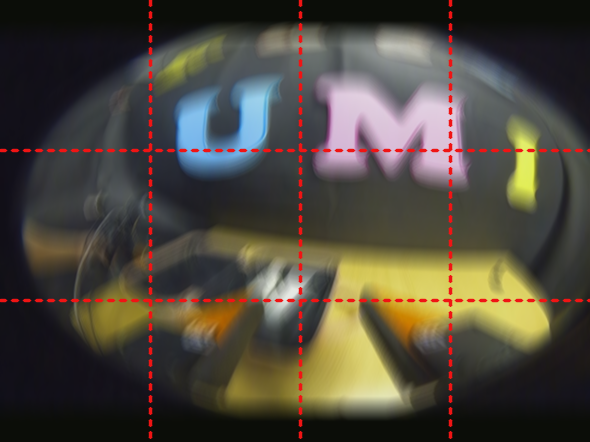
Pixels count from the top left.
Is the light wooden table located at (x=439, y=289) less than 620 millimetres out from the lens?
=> yes
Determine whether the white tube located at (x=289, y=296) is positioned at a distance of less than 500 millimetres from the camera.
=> yes
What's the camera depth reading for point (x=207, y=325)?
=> 90 millimetres
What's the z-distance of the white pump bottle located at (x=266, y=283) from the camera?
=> 420 millimetres
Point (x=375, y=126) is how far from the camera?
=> 356 millimetres
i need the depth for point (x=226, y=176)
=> 503 millimetres
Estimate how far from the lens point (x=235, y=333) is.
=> 84 millimetres
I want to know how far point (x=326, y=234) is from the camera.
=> 534 millimetres
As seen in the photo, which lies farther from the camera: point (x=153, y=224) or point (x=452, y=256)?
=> point (x=153, y=224)
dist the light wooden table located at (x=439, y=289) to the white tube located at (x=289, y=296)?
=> 368 millimetres
